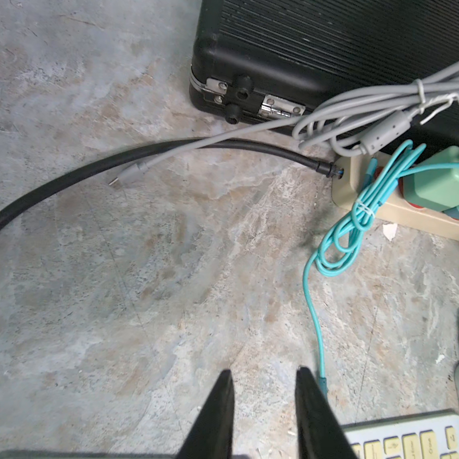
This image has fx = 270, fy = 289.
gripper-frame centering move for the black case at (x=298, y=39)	right 2.4 cm, up 11.0 cm
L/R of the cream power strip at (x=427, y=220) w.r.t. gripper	right
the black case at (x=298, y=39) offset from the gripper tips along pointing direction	16.6 cm
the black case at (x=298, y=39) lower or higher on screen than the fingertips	higher
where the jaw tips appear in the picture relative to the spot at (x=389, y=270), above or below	below
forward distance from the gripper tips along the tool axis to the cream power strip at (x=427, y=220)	15.8 cm
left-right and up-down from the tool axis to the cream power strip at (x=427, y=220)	right 14.7 cm, down 2.1 cm
